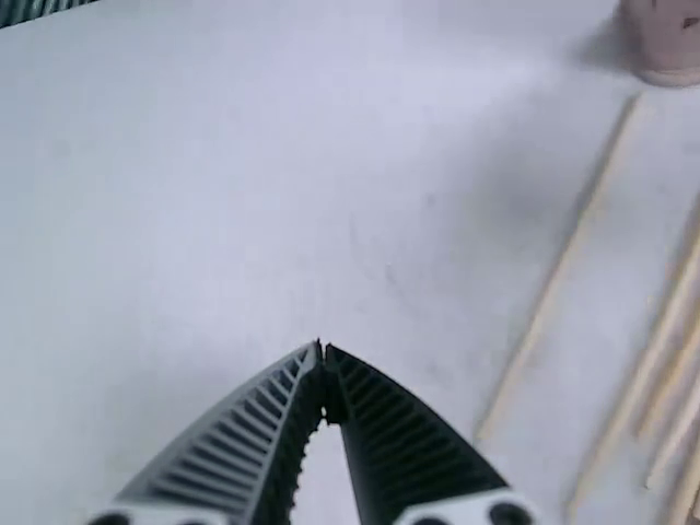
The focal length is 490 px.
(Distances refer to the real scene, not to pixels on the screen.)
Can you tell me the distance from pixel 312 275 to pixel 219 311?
0.055 meters

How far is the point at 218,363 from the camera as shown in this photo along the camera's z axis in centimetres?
25.4

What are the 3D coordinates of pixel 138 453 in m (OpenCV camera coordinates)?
(-0.105, 0.093, 0.244)

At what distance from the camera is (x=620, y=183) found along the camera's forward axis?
236mm

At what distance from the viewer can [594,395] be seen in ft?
0.663

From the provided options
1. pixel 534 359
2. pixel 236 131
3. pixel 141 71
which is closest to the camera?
pixel 534 359

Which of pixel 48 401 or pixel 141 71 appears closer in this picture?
pixel 48 401

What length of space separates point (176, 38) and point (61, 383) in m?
0.265

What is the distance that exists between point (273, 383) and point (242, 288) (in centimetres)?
16.4

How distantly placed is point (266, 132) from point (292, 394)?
0.784 ft

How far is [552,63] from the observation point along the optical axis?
27.5 cm

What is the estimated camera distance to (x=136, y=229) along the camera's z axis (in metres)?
0.310

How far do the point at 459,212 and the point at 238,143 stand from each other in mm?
152

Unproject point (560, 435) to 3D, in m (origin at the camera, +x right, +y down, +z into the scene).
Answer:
(0.084, 0.069, 0.199)

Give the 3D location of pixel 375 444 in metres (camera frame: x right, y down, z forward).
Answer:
(0.005, 0.035, 0.097)

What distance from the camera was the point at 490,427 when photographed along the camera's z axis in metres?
0.208

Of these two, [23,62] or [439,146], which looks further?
[23,62]

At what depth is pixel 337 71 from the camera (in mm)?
321

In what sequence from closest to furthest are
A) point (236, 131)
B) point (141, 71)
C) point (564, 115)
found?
point (564, 115)
point (236, 131)
point (141, 71)

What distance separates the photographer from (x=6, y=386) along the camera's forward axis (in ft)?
0.931

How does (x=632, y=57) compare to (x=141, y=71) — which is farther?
(x=141, y=71)

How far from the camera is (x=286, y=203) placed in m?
0.287

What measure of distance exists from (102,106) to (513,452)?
0.363 metres
